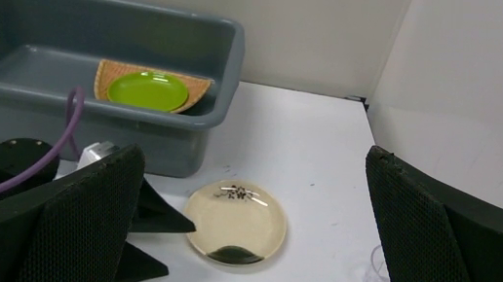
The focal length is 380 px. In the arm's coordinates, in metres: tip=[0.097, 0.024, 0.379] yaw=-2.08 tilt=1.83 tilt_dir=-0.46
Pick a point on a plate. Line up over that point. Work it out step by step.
Plate: pixel (239, 221)
Where the gripper would land: below the picture
Error right in the picture: about 0.020 m
Error up in the picture: about 0.254 m
Picture right, in the arm's axes = (cos(yaw), sin(yaw)) = (cos(-2.08), sin(-2.08)) = (-0.487, -0.873)
Picture up, in the arm's axes = (-sin(yaw), cos(yaw)) = (0.873, -0.487)
Move = error right * picture right + error up * picture up = 0.020 * (-0.487, -0.873) + 0.254 * (0.873, -0.487) = (0.212, -0.141) m
Target = tip + move = (0.097, 0.024) + (0.212, -0.141) = (0.309, -0.117) m
Distance to move = sqrt(0.212^2 + (-0.141)^2) = 0.255 m
Lined up before moving (within 0.02 m)? 0.255 >= 0.02, so no
